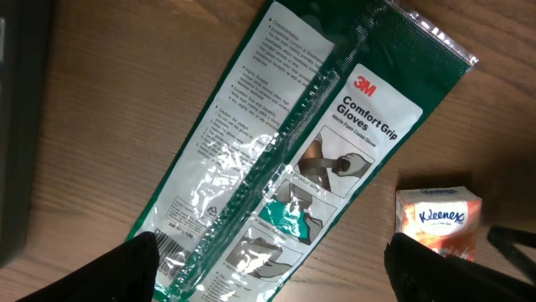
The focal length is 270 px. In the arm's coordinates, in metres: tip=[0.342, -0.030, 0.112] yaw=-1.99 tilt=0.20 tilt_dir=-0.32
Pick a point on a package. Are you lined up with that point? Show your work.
Package: at (345, 68)
Going straight down, the gripper lands at: (271, 162)
Offset right in the image ≈ 0.048 m
Offset up in the image ≈ 0.065 m
Image right, in the arm's axes = (cos(yaw), sin(yaw)) = (cos(-1.99), sin(-1.99)) = (-0.407, -0.913)
Image up, in the arm's axes = (-sin(yaw), cos(yaw)) = (0.913, -0.407)
Move = offset right × image right + offset up × image up = 0.048 × (-0.407, -0.913) + 0.065 × (0.913, -0.407) = (0.040, -0.070) m
Goal = tip + move = (0.342, -0.030) + (0.040, -0.070) = (0.382, -0.100) m
Length of the move = √(0.040² + (-0.070)²) = 0.081 m
Lined up (within 0.02 m)? 0.081 ≥ 0.02, so no
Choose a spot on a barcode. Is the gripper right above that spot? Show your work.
Barcode: at (173, 254)
Going straight down, the gripper lands at: (271, 162)
Offset right in the image ≈ -0.079 m
Offset up in the image ≈ -0.082 m
Image right, in the arm's axes = (cos(yaw), sin(yaw)) = (cos(-1.99), sin(-1.99)) = (-0.407, -0.913)
Image up, in the arm's axes = (-sin(yaw), cos(yaw)) = (0.913, -0.407)
Move = offset right × image right + offset up × image up = -0.079 × (-0.407, -0.913) + (-0.082) × (0.913, -0.407) = (-0.043, 0.106) m
Goal = tip + move = (0.342, -0.030) + (-0.043, 0.106) = (0.299, 0.076) m
Length of the move = √((-0.043)² + 0.106²) = 0.114 m
Lined up (within 0.02 m)? 0.114 ≥ 0.02, so no
